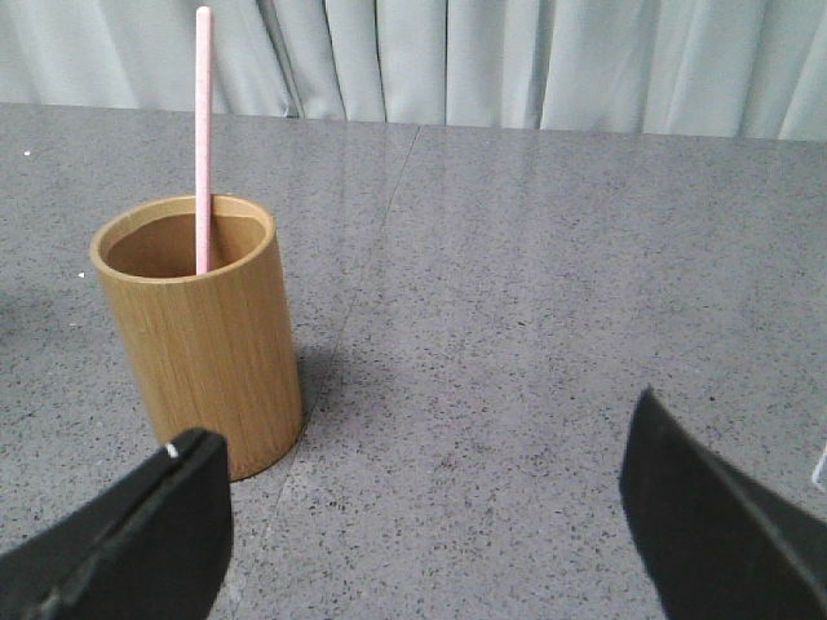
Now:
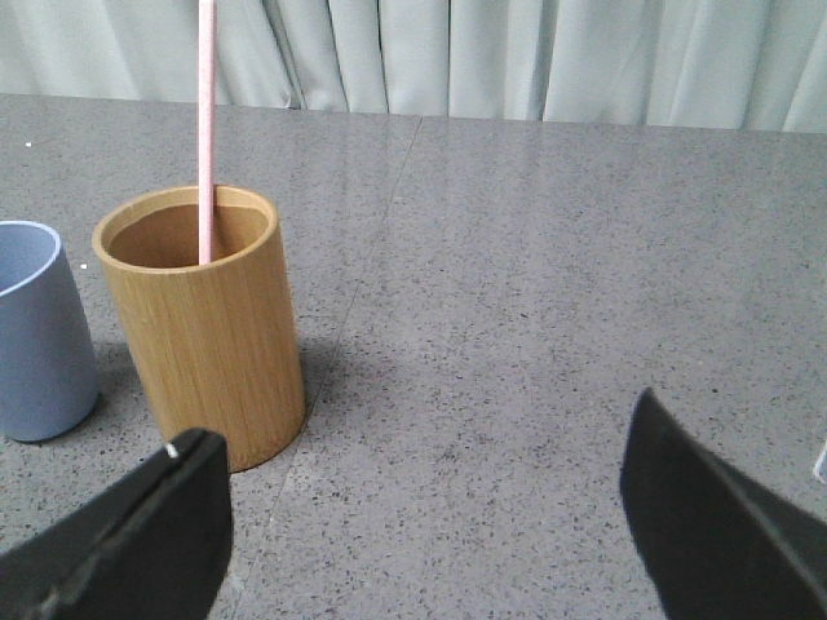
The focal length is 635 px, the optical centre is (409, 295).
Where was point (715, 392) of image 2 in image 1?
[712, 400]
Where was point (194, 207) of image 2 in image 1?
[191, 216]
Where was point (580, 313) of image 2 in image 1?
[578, 321]
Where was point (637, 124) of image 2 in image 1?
[634, 132]
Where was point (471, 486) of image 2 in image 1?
[468, 495]
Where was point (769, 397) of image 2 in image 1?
[766, 404]
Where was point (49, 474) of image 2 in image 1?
[46, 484]
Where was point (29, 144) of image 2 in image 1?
[27, 153]
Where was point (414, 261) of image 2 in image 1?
[411, 269]
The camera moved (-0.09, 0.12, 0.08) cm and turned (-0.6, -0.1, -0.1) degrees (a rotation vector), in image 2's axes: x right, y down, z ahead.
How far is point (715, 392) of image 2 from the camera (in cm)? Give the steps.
Same point in image 1: (712, 400)
Lens distortion: small
Corrected for the turn = (712, 400) rotated by (0.6, 0.1, 0.1) degrees = (713, 394)
Parallax in x = 713 - 715 = -2 px, too small to triangulate
Depth ≈ 38.5 cm
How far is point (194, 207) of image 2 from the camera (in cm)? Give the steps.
Same point in image 1: (191, 216)
Lens distortion: small
Corrected for the turn = (191, 216) rotated by (0.6, 0.1, 0.1) degrees = (192, 209)
Parallax in x = 192 - 194 = -2 px, too small to triangulate
Depth ≈ 32.7 cm
